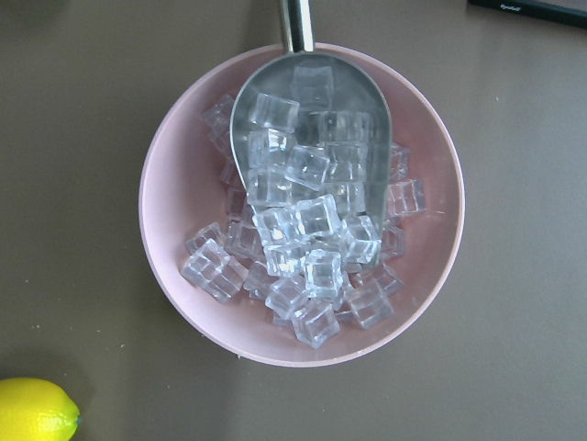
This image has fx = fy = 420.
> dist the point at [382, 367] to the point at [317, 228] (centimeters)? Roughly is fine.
16
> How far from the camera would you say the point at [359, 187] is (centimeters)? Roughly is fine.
27
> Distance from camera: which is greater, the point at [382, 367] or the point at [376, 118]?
point at [382, 367]
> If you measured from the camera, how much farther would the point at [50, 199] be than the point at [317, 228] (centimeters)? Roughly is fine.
9
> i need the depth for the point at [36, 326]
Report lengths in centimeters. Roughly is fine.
36
